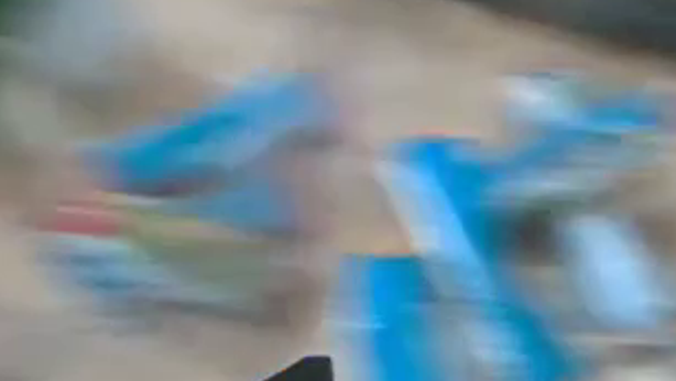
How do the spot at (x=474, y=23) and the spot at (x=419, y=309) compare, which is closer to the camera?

spot at (x=419, y=309)

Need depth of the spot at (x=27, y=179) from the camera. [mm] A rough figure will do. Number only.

473

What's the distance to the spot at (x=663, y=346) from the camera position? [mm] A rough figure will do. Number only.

244

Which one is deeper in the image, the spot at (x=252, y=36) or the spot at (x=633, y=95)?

spot at (x=252, y=36)

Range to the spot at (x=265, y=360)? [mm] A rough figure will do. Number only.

323

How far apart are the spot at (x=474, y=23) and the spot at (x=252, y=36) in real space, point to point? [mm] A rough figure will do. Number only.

142

